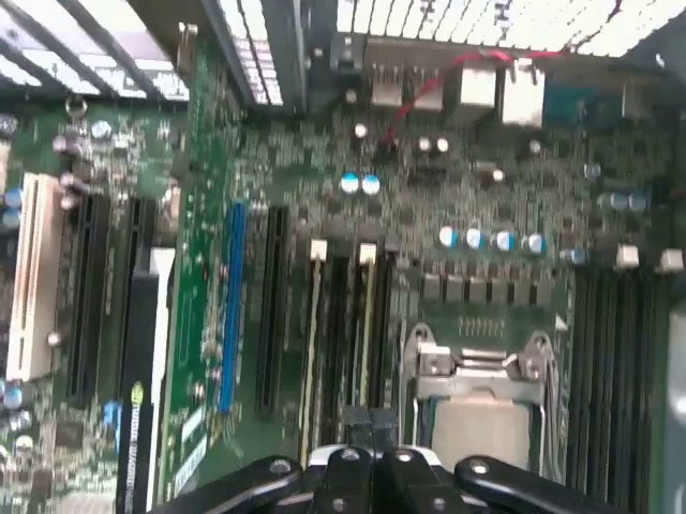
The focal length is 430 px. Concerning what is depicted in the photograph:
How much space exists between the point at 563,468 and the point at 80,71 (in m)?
0.268

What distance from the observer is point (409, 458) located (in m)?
0.112

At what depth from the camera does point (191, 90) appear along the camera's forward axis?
123 mm

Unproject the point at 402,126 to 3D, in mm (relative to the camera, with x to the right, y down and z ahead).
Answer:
(28, -61, 191)

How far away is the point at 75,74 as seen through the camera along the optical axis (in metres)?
0.171

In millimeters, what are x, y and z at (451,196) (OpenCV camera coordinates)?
(51, -31, 197)

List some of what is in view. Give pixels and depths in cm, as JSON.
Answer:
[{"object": "processor socket", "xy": [482, 397], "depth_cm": 18.9}]

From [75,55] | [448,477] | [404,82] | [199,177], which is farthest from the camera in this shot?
[404,82]

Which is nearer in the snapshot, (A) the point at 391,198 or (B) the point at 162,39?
(B) the point at 162,39

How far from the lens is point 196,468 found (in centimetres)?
15.2

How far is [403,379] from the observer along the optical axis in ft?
0.631

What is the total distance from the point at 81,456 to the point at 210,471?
0.189ft

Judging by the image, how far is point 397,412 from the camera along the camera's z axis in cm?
19.1

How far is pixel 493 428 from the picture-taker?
0.188 m

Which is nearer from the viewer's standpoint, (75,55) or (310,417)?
(75,55)

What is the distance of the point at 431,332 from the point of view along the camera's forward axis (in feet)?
0.639

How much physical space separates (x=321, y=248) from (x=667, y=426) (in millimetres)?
182

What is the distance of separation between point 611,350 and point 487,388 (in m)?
0.064
